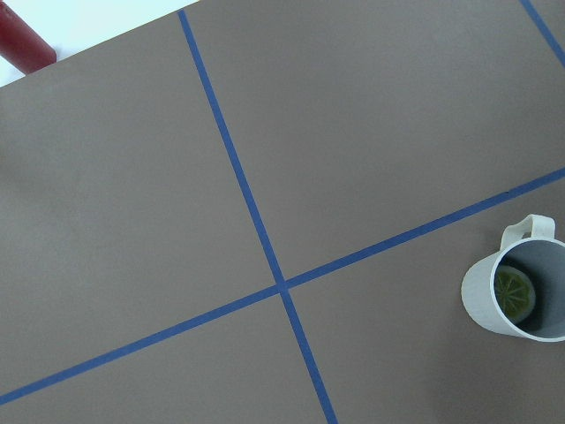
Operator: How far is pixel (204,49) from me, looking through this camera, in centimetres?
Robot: 54.3 centimeters
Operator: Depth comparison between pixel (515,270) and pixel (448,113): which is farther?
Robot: pixel (448,113)
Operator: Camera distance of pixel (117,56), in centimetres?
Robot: 55.9 centimeters
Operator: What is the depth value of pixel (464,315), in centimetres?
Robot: 42.8 centimeters
